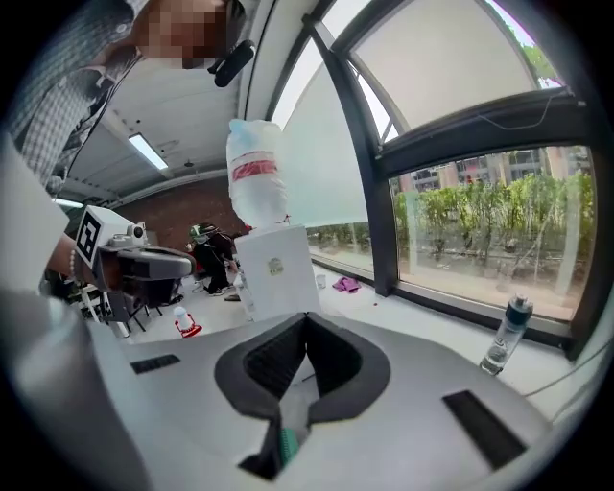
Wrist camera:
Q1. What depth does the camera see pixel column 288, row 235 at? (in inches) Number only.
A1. 21.6

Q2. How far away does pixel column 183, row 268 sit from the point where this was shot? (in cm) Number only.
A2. 14.9

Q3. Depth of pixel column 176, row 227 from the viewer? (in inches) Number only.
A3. 119.2

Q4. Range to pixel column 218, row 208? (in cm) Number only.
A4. 340.7

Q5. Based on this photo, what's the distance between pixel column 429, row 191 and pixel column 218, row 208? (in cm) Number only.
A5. 413.0

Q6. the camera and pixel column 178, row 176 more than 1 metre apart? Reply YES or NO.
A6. YES

